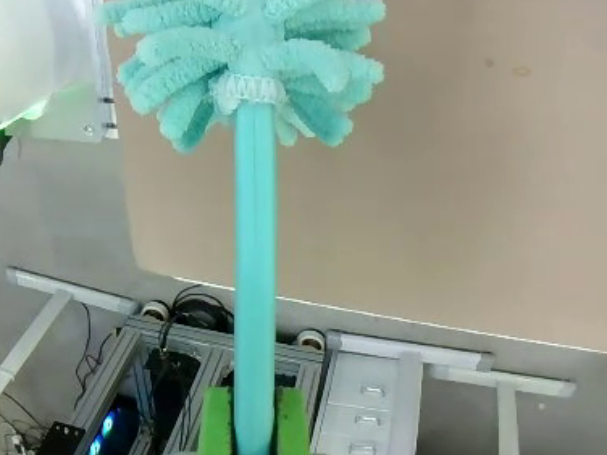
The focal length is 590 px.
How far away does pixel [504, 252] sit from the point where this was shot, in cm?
roughly 42.6 centimeters
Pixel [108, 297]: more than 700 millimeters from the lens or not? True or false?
true
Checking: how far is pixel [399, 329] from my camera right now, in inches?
roughly 57.7 inches
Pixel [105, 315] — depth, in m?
roughly 1.606 meters
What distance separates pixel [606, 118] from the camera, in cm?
roughly 34.9 centimeters
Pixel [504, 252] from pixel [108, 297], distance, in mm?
roughly 1352 millimeters
